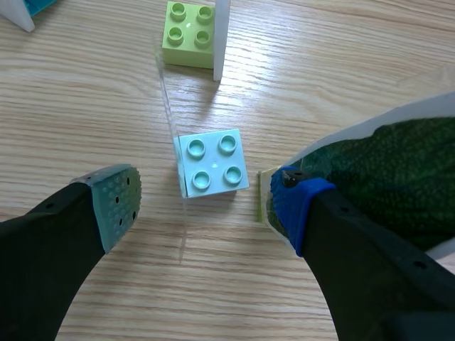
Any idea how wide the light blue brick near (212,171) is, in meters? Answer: about 0.038 meters
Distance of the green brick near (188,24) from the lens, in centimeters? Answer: about 17.2 centimeters
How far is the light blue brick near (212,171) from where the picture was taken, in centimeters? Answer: about 15.4 centimeters
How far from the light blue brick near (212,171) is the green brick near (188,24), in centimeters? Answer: about 9.5 centimeters
